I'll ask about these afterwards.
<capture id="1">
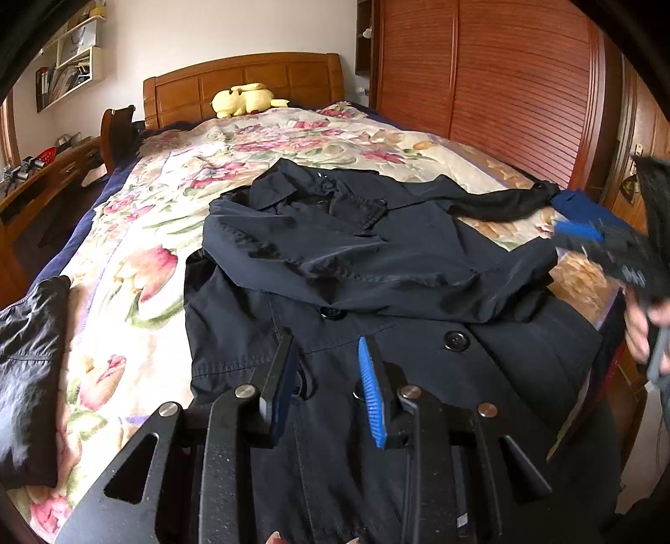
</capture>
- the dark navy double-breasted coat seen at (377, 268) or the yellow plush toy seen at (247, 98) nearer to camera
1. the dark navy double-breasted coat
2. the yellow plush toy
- 1
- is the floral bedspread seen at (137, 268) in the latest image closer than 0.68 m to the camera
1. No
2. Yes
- 2
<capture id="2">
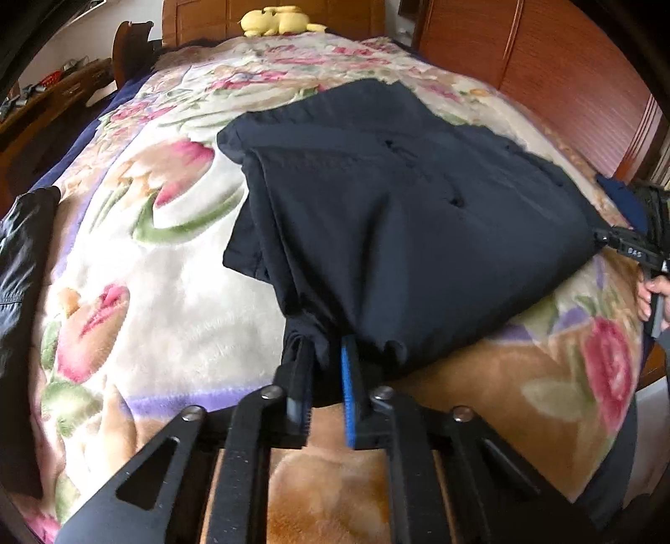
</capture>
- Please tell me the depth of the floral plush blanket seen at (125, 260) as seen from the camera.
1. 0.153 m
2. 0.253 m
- 1
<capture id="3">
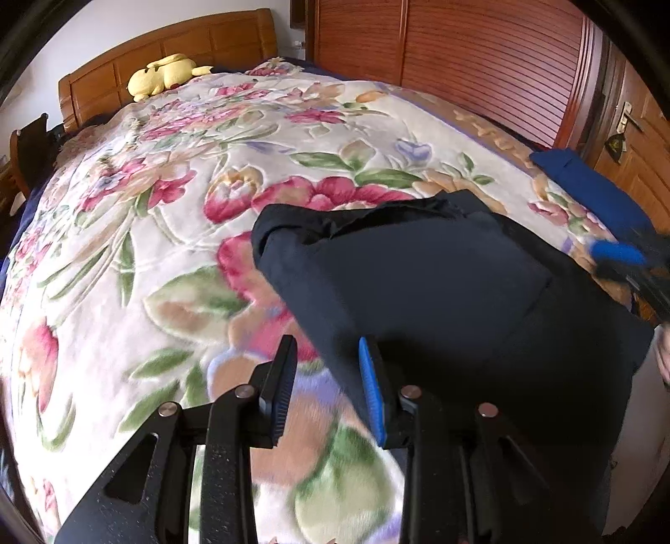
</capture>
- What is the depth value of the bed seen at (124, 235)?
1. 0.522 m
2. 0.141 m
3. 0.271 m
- 3
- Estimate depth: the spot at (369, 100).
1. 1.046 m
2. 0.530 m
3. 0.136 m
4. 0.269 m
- 2
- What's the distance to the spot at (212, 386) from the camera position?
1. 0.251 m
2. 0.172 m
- 2
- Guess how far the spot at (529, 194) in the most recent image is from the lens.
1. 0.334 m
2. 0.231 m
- 1
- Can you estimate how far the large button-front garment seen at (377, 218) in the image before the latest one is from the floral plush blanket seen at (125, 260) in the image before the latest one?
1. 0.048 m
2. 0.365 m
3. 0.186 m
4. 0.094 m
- 3
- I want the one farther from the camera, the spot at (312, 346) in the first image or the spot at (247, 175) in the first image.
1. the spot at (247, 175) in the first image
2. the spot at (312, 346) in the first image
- 1
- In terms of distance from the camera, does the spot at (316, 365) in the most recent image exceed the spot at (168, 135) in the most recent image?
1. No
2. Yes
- 1
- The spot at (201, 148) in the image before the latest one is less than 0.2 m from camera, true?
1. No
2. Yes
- 1
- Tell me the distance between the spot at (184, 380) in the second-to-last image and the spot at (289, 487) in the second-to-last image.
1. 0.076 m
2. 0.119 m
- 1
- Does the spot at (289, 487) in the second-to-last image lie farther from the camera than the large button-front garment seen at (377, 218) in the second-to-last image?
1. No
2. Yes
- 1
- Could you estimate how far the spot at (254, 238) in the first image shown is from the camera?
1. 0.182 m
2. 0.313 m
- 2
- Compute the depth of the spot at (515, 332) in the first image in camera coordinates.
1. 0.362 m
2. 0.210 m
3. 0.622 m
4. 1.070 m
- 2
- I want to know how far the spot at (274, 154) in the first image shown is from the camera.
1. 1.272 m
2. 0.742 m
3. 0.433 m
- 2
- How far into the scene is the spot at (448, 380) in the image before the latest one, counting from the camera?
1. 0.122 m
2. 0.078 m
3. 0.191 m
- 1
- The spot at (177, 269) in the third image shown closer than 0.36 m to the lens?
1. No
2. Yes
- 2
